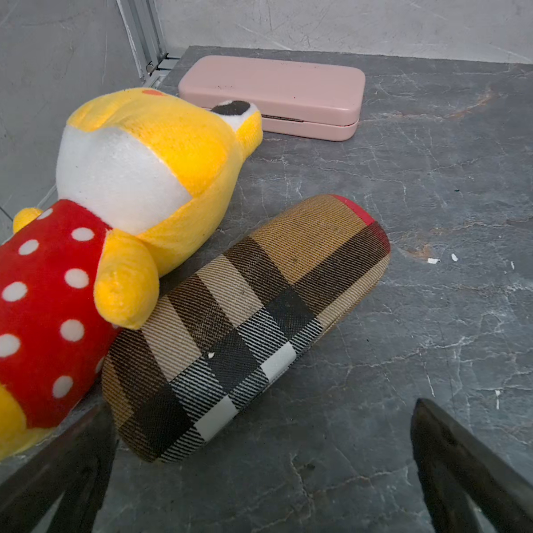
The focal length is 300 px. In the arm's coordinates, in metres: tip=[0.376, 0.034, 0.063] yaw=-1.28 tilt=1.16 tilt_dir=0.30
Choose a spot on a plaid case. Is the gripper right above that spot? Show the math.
Plaid case: at (226, 332)
Spot straight below the gripper: (266, 449)
Error right in the image ≈ -0.016 m
Error up in the image ≈ 0.036 m
Image right, in the arm's axes = (cos(yaw), sin(yaw)) = (cos(-1.28), sin(-1.28)) = (0.287, -0.958)
Image up, in the arm's axes = (-sin(yaw), cos(yaw)) = (0.958, 0.287)
Move = error right × image right + error up × image up = -0.016 × (0.287, -0.958) + 0.036 × (0.958, 0.287) = (0.030, 0.026) m
Goal = tip + move = (0.376, 0.034) + (0.030, 0.026) = (0.406, 0.060) m
Distance to move = √(0.030² + 0.026²) = 0.040 m
Lined up (within 0.02 m)? 0.040 ≥ 0.02, so no
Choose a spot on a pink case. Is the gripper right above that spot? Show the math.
Pink case: at (306, 97)
Spot straight below the gripper: (266, 449)
Error right in the image ≈ 0.036 m
Error up in the image ≈ 0.224 m
Image right, in the arm's axes = (cos(yaw), sin(yaw)) = (cos(-1.28), sin(-1.28)) = (0.287, -0.958)
Image up, in the arm's axes = (-sin(yaw), cos(yaw)) = (0.958, 0.287)
Move = error right × image right + error up × image up = 0.036 × (0.287, -0.958) + 0.224 × (0.958, 0.287) = (0.225, 0.030) m
Goal = tip + move = (0.376, 0.034) + (0.225, 0.030) = (0.601, 0.064) m
Distance to move = √(0.225² + 0.030²) = 0.227 m
Lined up (within 0.02 m)? 0.227 ≥ 0.02, so no
